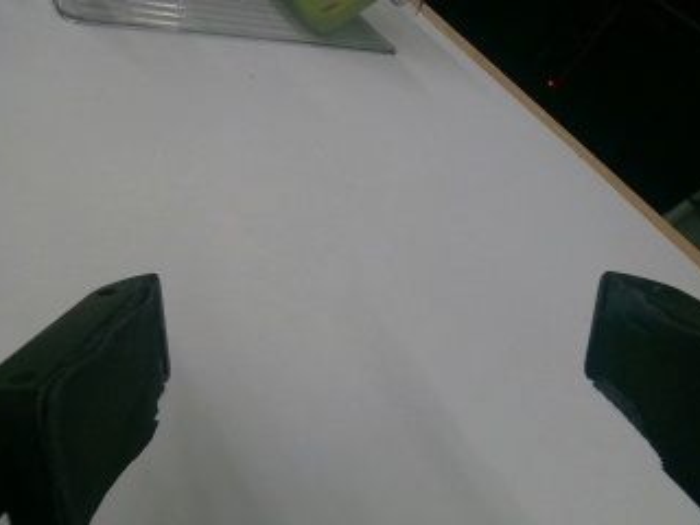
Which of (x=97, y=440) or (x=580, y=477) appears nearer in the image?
(x=97, y=440)

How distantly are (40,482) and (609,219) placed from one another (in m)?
0.383

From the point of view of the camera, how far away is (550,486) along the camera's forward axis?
0.585 feet

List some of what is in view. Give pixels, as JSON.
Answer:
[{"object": "tray", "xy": [202, 18]}]

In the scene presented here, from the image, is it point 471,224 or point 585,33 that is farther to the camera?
point 585,33

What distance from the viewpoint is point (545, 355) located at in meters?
0.225

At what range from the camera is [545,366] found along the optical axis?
0.221 meters

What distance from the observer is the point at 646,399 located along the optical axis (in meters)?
0.076

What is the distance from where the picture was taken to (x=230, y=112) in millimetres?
242

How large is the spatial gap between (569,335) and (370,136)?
6.17 inches

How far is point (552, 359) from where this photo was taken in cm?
22.6

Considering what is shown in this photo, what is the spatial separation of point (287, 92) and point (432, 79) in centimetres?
15.9

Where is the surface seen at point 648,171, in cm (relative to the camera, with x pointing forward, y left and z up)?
(152.3, -94.4, 28.7)

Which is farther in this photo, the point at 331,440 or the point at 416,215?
the point at 416,215

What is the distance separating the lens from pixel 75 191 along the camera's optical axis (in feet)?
0.559

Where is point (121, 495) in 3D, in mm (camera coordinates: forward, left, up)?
(118, 58, -60)

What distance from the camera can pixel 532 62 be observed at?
162.2cm

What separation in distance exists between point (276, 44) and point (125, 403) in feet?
0.950
